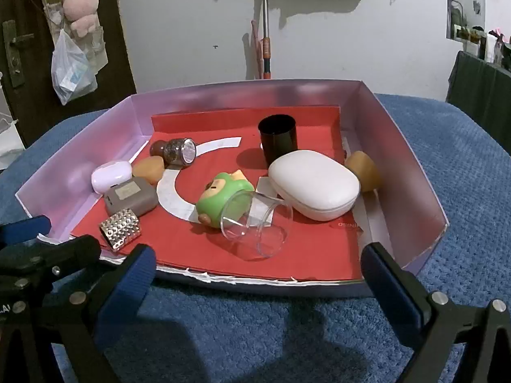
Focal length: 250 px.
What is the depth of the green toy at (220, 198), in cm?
19.1
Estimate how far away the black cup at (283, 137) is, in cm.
22.2
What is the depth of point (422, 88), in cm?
107.6
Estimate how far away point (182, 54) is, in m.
1.161
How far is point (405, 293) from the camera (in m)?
0.067
